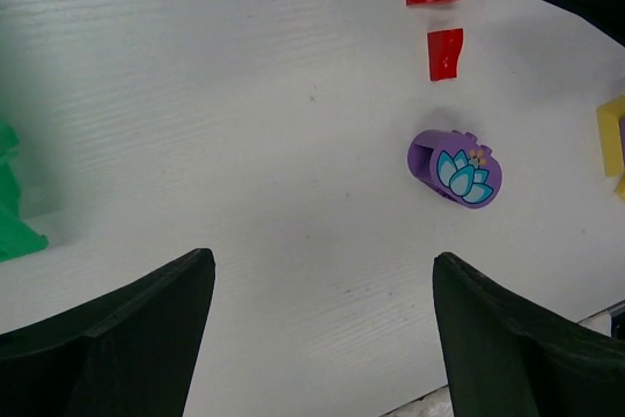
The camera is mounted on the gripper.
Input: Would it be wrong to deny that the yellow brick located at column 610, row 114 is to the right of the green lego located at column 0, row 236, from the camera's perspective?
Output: Yes.
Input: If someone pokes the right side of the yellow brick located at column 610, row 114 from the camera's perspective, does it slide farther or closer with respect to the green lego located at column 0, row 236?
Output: Closer.
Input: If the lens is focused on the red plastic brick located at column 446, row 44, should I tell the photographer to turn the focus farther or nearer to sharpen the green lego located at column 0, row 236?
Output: Nearer.
